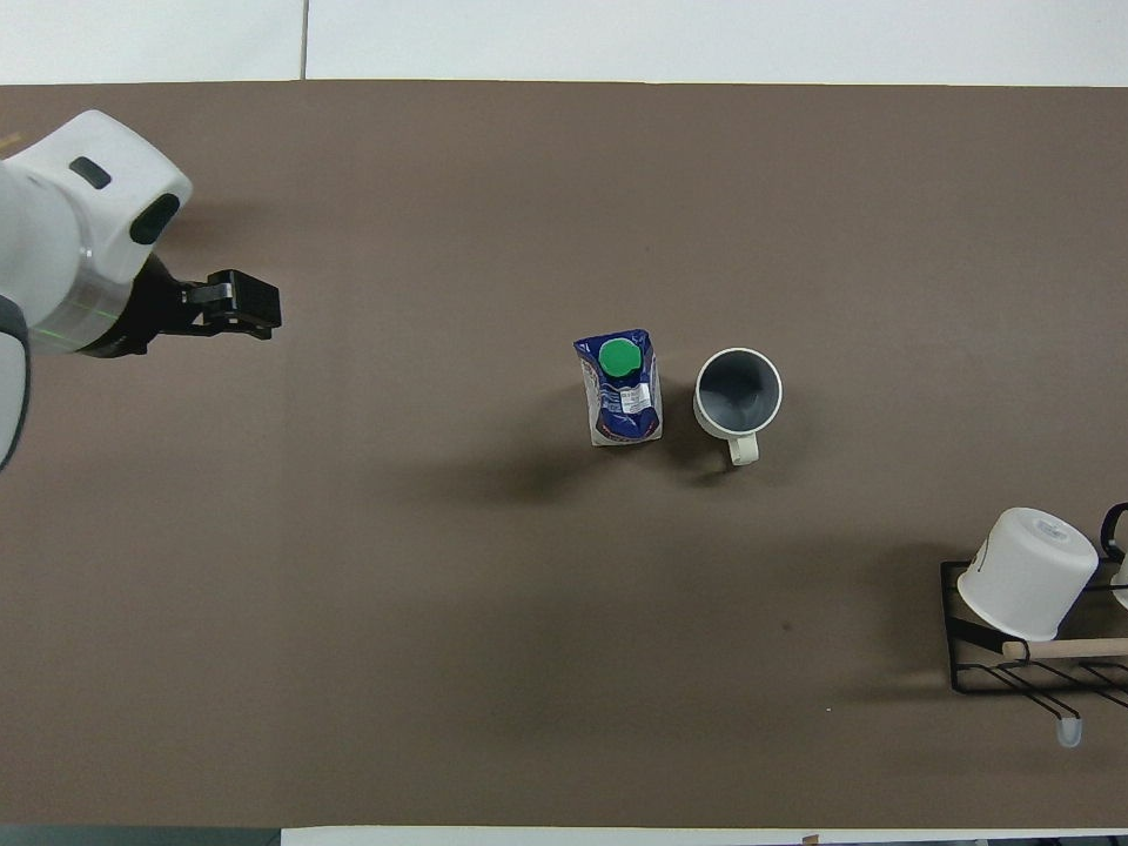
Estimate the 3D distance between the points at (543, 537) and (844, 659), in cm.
33.7
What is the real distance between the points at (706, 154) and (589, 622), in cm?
52.1
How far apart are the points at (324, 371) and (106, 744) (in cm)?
43.4
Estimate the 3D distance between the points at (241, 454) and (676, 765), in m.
0.556
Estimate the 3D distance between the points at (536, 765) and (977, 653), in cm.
46.4
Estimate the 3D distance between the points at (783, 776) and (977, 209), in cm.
63.6
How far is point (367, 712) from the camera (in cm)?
82.4
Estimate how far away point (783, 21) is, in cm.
91.1
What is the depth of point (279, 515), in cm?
84.1
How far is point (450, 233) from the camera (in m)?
0.881
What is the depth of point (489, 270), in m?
0.879
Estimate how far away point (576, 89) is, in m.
0.893
